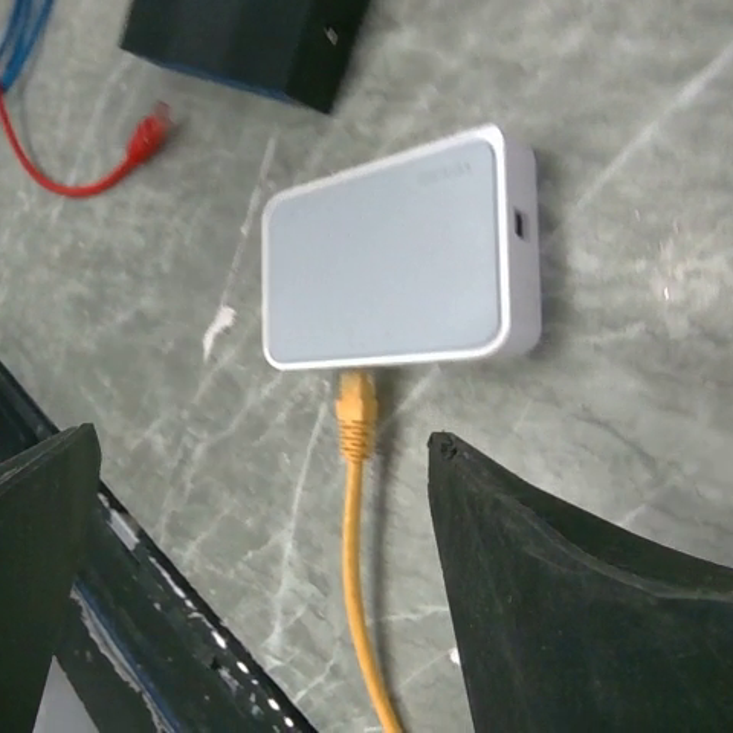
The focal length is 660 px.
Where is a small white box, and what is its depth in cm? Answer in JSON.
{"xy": [399, 240], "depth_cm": 21.8}
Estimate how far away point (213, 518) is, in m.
0.32
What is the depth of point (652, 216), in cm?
18.4
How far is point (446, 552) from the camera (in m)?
0.13
